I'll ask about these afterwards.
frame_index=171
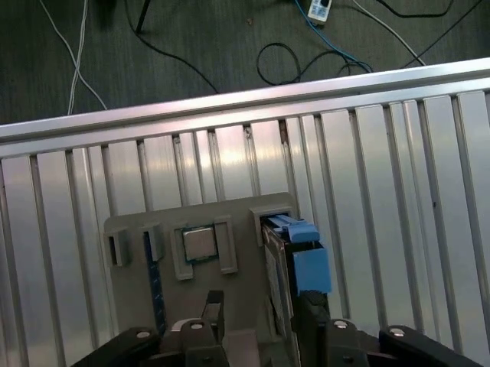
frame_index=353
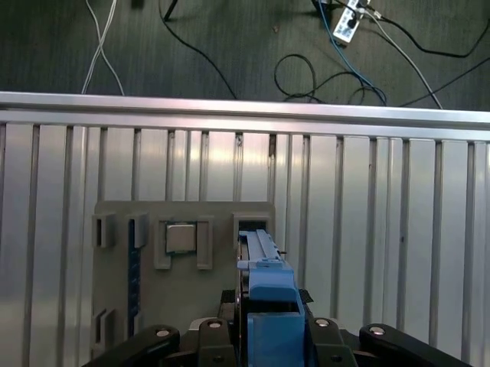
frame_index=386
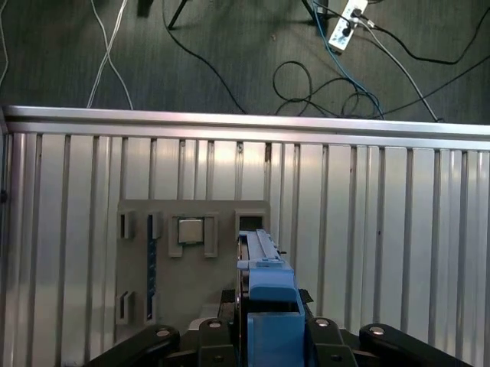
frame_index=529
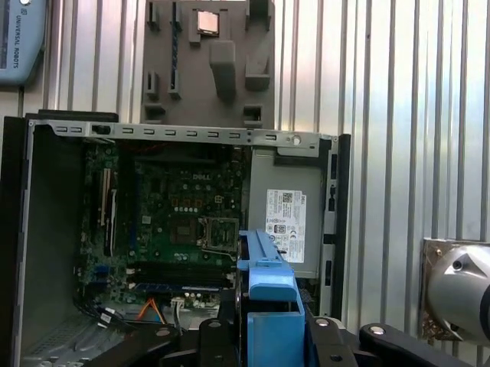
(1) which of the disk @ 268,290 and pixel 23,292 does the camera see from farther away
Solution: It would be pixel 23,292.
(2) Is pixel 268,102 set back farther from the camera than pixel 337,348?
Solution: Yep.
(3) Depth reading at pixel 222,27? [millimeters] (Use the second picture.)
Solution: Depth: 1205 mm.
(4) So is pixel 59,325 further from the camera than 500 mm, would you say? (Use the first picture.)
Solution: Nope.
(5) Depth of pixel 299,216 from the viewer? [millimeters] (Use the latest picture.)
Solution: Estimated at 327 mm.
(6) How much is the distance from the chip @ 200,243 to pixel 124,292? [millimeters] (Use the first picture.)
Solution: That's roughly 100 mm.
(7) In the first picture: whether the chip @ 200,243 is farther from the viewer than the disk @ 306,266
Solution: Yep.
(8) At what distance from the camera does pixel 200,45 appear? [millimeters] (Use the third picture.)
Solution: Around 1267 mm.
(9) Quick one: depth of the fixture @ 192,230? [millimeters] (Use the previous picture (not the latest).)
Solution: 403 mm.
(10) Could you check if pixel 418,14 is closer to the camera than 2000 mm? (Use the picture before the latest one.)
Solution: Yep.
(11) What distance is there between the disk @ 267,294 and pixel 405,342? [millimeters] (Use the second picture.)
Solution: 51 mm or so.
